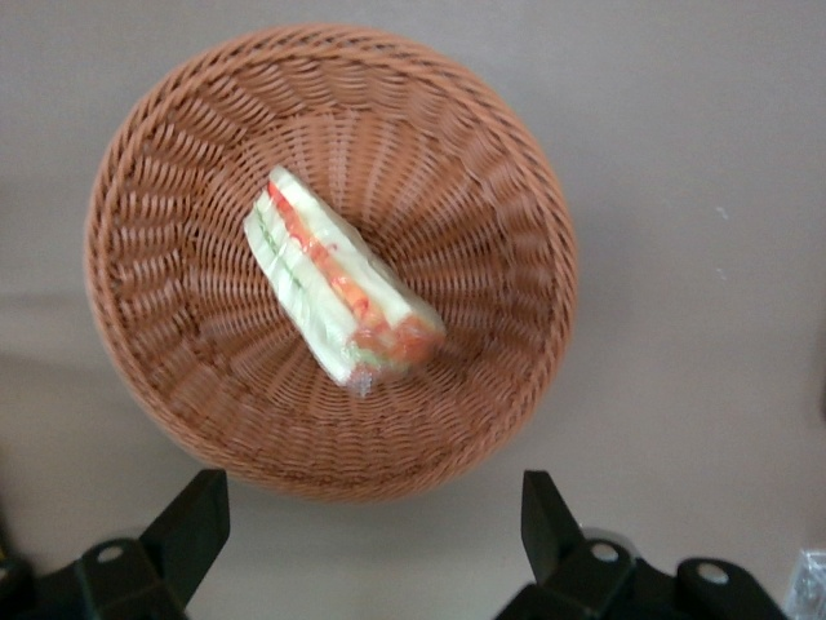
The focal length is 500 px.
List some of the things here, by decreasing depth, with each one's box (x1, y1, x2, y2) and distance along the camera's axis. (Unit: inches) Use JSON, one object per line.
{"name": "brown wicker basket", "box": [86, 25, 576, 500], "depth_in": 12.5}
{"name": "clear plastic package", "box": [244, 167, 445, 395], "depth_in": 9.0}

